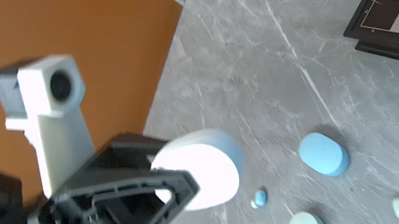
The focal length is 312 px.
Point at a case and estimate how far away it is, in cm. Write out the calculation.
Pixel: (201, 172)
Endpoints: (179, 136), (230, 200)
Size in pixels = √((230 - 179)² + (200 - 136)²) = 82 px
Physical size ≈ 4.5 cm
Depth = focal length × physical size / size in pixels = 312 × 4.5 / 82 = 17.1 cm
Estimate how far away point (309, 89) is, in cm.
45.3
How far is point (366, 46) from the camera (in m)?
0.402
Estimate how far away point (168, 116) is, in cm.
71.4
